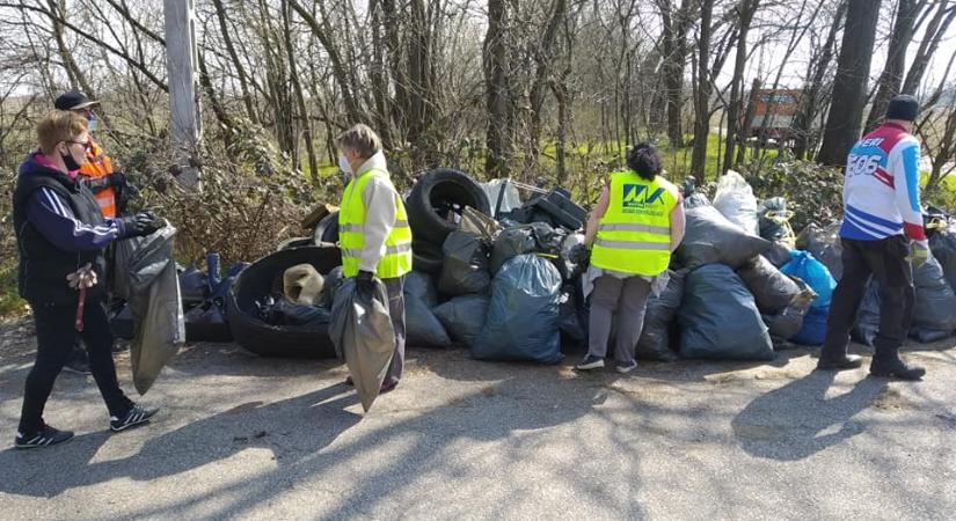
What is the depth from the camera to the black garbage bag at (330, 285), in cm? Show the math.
Edge pixels: (335, 266), (328, 309)
Real span parallel to the image plane ~ 31.9 cm
Span in pixels = sqrt((335 - 328)**2 + (309 - 266)**2) = 44 px
Focal length ~ 680 px
Depth = focal length * real span / span in pixels = 680 * 31.9 / 44 = 493.0 cm
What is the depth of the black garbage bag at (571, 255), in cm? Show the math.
Edge pixels: (569, 233), (576, 275)
Real span parallel to the image plane ~ 31.4 cm
Span in pixels = sqrt((576 - 569)**2 + (275 - 233)**2) = 43 px
Depth = focal length * real span / span in pixels = 680 * 31.4 / 43 = 496.6 cm
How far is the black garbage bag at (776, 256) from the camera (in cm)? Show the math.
Edge pixels: (767, 248), (788, 261)
Real span parallel to the image plane ~ 18.7 cm
Span in pixels = sqrt((788 - 767)**2 + (261 - 248)**2) = 25 px
Depth = focal length * real span / span in pixels = 680 * 18.7 / 25 = 508.6 cm
